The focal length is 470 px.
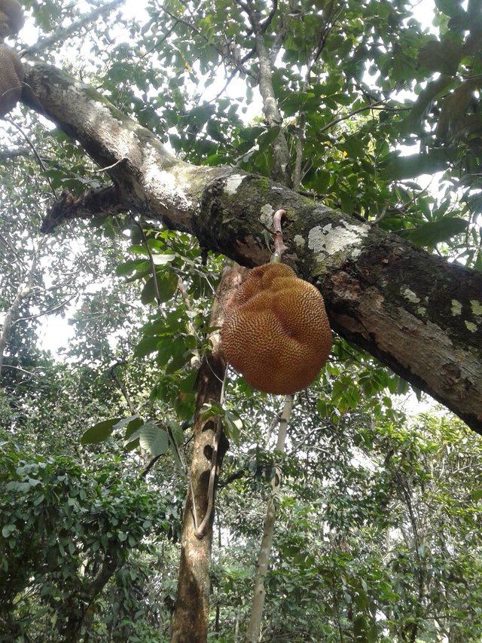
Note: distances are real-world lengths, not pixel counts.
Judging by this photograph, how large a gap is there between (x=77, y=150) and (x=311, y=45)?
4.29ft

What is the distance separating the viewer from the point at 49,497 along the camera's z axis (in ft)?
7.58

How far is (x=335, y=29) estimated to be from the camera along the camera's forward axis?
8.19 feet

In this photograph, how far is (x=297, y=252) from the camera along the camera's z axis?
0.93m

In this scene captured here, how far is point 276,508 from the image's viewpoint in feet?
11.8

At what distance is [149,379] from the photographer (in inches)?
217

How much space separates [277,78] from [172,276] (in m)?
1.10

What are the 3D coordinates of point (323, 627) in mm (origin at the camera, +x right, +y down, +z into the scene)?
(641, 2376, 3623)

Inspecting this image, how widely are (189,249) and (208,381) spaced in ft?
1.71

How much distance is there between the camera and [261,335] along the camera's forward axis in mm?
960

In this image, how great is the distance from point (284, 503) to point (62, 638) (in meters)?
1.61

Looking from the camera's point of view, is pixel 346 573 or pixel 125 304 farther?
pixel 125 304

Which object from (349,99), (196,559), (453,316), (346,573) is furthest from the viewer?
(346,573)

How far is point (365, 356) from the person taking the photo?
2.02 metres

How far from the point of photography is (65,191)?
203cm

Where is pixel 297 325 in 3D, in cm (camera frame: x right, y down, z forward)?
(11, 1, 91)

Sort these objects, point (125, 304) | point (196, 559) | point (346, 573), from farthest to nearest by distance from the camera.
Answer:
point (125, 304) → point (346, 573) → point (196, 559)

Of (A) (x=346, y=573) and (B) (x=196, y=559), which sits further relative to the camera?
(A) (x=346, y=573)

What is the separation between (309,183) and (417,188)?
0.54m

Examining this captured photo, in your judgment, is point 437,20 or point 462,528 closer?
point 437,20

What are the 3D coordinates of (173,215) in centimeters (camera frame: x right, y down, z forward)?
(-18, -29, 126)

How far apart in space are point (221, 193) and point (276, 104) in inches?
38.0

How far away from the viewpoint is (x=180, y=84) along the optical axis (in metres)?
2.92
